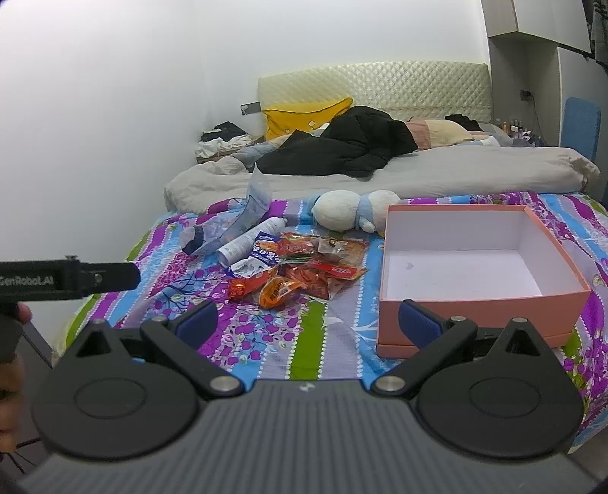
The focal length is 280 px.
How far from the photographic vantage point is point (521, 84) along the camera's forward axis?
1499 mm

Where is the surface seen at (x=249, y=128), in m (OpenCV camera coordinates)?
(-0.501, -0.900, 2.216)

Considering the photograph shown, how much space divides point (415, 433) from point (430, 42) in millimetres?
2322

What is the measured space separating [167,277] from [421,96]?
6.412ft

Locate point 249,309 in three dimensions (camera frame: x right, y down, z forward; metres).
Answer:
(-0.114, 0.144, 0.523)

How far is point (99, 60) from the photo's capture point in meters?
0.917

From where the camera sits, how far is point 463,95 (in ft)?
5.466

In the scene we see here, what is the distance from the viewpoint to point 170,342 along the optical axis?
7.0 centimetres

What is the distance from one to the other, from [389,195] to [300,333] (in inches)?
15.66

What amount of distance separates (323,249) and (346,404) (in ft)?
1.790

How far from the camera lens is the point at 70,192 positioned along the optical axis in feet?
2.931

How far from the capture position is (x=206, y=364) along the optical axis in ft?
0.206

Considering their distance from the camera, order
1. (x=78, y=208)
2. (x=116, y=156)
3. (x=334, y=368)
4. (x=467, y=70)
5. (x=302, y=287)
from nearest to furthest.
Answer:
(x=334, y=368)
(x=302, y=287)
(x=78, y=208)
(x=116, y=156)
(x=467, y=70)

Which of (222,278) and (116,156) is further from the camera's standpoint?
(116,156)

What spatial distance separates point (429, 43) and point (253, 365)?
225.6 cm

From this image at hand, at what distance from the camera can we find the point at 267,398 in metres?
0.051

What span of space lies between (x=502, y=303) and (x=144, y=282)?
766 mm

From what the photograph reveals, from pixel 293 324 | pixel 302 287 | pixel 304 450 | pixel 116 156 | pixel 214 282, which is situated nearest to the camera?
pixel 304 450

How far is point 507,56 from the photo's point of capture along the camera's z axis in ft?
4.671

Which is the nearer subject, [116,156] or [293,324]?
[293,324]

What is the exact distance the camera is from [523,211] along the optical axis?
1.594 ft

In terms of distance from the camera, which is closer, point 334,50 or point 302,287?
point 302,287

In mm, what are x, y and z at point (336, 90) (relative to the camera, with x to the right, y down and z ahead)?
(202, -1058, 1866)
